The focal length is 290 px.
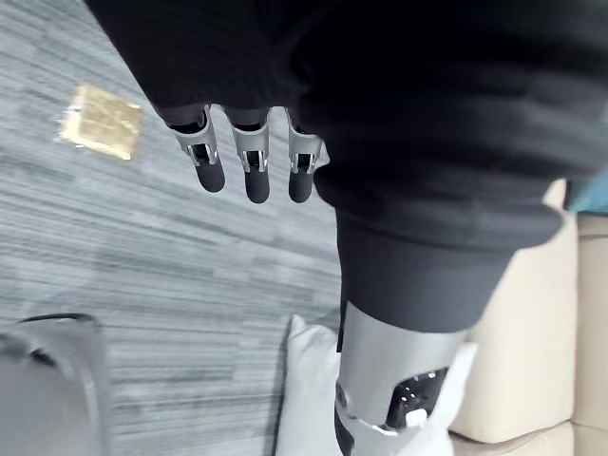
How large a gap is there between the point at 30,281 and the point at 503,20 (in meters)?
0.611

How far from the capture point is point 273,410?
65.6cm

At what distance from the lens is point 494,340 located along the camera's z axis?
62.2 cm

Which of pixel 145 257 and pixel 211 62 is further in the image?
pixel 145 257

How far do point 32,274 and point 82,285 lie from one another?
65 mm

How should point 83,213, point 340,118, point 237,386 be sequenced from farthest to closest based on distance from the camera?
point 237,386 → point 83,213 → point 340,118

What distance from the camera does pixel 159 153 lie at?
0.559 metres

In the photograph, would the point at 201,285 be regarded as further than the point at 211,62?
Yes

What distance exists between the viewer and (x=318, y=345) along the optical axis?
0.691 meters

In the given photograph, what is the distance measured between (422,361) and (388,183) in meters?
0.048

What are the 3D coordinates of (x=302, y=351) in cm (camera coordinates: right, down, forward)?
(-2.4, 27.9, 69.7)

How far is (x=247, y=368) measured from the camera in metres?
0.630

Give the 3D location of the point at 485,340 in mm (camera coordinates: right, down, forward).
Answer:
(377, 226, 628)

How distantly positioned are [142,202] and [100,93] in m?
0.201

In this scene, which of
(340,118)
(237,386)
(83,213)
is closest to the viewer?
(340,118)

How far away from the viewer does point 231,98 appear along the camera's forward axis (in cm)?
8.6

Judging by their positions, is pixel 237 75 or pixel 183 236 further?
pixel 183 236

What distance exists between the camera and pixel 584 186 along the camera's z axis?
0.854 meters

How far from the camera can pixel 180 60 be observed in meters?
0.072

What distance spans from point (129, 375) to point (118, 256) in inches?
8.21

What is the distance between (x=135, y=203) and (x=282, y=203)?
12.54 inches

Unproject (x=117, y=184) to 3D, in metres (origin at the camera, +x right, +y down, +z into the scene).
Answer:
(-0.348, -0.093, 0.514)

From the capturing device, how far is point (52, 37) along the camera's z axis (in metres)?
0.475
